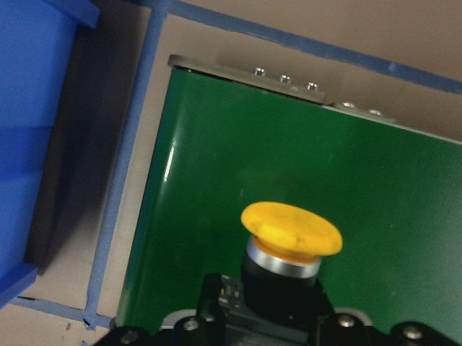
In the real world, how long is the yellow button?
1.7 in
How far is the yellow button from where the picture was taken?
5.3 in
